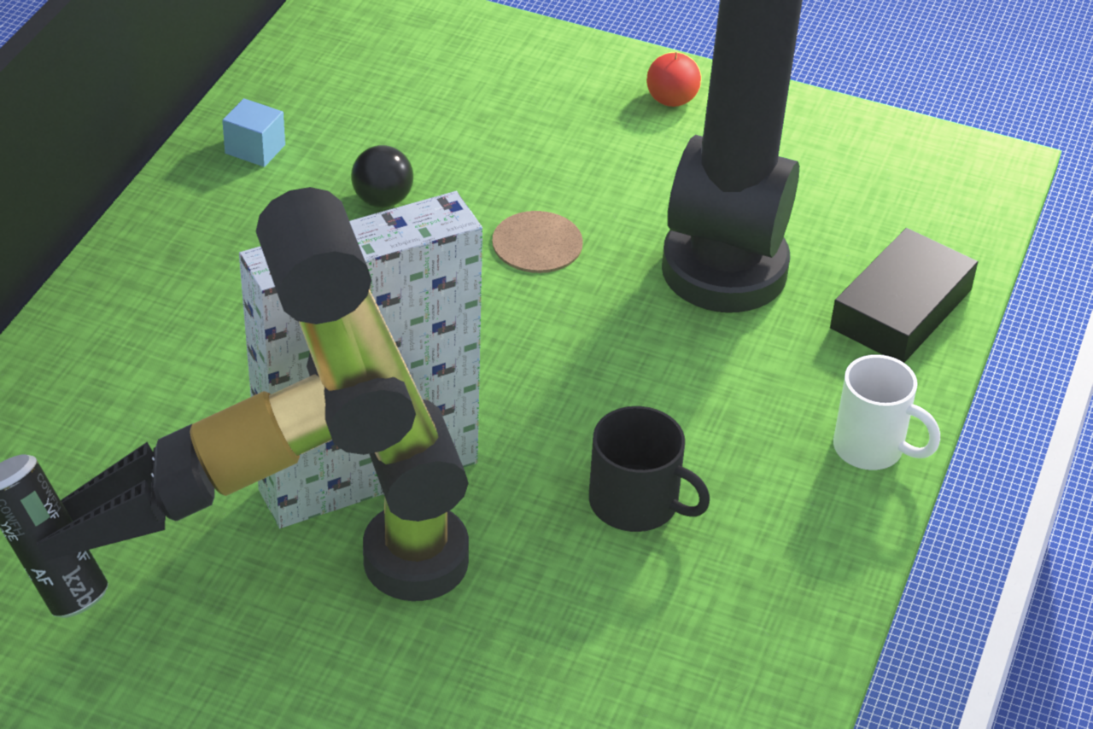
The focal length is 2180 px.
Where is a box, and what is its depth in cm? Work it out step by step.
Position in the image: (903, 295)
Edge pixels: (870, 263), (938, 326)
Apparent size = sqrt((938 - 870)**2 + (326 - 263)**2) = 93 px
Real size ~ 9.5 cm
Distance from the camera = focal length * real size / apparent size = 2180 * 9.5 / 93 = 222.7 cm
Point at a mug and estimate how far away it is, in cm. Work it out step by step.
Position in the image: (879, 414)
Edge pixels: (865, 356), (893, 463)
Apparent size = sqrt((893 - 865)**2 + (463 - 356)**2) = 111 px
Real size ~ 10.6 cm
Distance from the camera = focal length * real size / apparent size = 2180 * 10.6 / 111 = 208.2 cm
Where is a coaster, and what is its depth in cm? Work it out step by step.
Position in the image: (537, 242)
Edge pixels: (493, 242), (581, 242)
Apparent size = 581 - 493 = 88 px
Real size ~ 9.4 cm
Distance from the camera = focal length * real size / apparent size = 2180 * 9.4 / 88 = 232.9 cm
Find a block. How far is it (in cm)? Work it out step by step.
Position in the image: (254, 132)
Edge pixels: (222, 121), (285, 143)
Apparent size = sqrt((285 - 222)**2 + (143 - 121)**2) = 67 px
Real size ~ 7.4 cm
Distance from the camera = focal length * real size / apparent size = 2180 * 7.4 / 67 = 240.8 cm
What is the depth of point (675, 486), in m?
1.994
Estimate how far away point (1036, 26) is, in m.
3.712
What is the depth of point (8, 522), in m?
1.766
